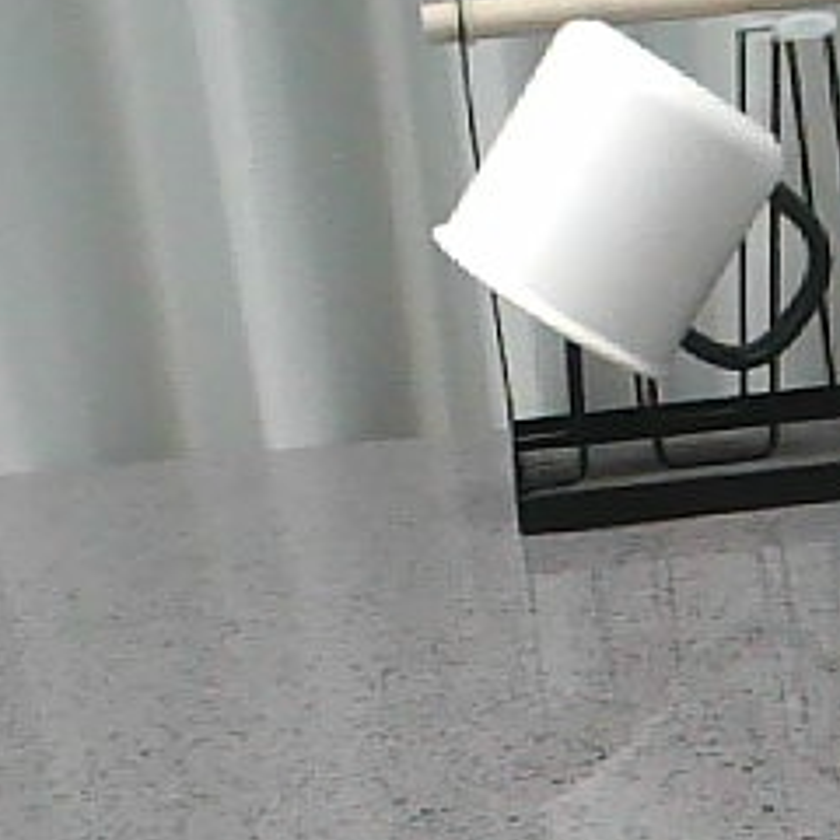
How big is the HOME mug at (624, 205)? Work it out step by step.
Physical size ~ 12.5 cm
Opposite edges: (504, 128), (807, 323)
Apparent size = sqrt((807 - 504)**2 + (323 - 128)**2) = 360 px
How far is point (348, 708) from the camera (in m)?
0.470
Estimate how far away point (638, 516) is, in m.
0.611
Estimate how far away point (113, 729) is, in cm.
47.0
